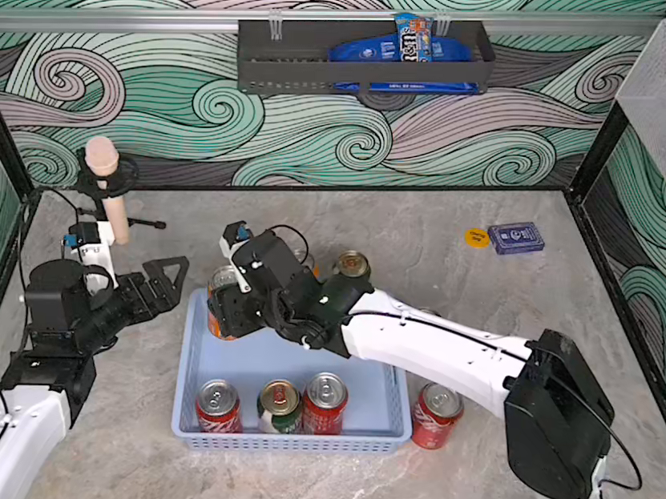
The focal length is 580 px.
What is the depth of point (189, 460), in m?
0.873
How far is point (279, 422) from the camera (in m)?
0.809
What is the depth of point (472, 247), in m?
1.152
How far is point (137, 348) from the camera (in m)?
0.996
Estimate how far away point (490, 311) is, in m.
1.052
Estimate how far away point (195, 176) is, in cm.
124.8
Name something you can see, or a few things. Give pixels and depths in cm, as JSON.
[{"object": "blue playing card box", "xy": [522, 236], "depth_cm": 113.3}, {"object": "blue snack packet", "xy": [413, 38], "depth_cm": 91.9}]
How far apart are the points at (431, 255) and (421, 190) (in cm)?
18.3
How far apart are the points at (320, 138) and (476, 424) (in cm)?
61.2
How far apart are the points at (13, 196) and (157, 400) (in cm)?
59.8
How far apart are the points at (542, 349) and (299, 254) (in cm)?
65.1
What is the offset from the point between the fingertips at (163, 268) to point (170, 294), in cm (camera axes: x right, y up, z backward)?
2.6, -2.7, 9.3
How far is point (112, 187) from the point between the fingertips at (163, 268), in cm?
18.7
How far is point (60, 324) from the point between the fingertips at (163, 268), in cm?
22.1
